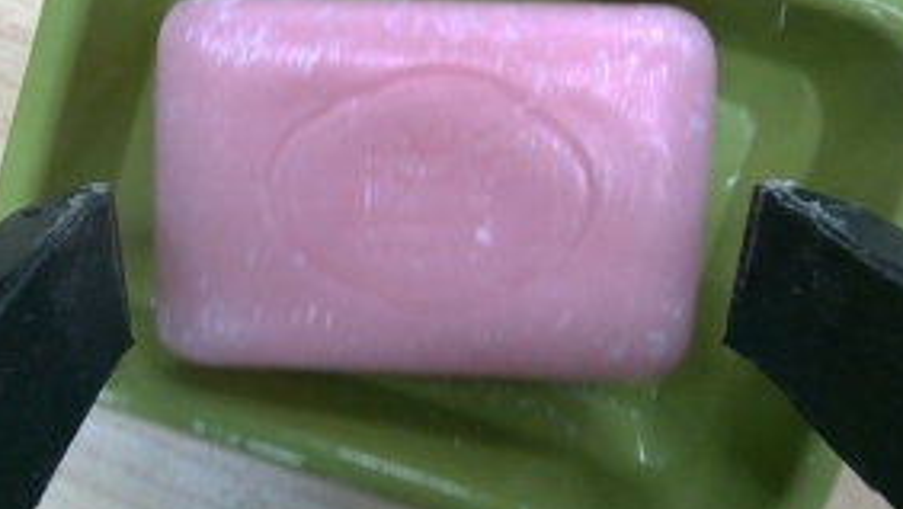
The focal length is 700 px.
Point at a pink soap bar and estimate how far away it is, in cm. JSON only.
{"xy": [433, 187], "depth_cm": 8.8}
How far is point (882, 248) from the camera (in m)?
0.071
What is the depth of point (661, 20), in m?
0.087
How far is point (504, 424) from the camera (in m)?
0.117
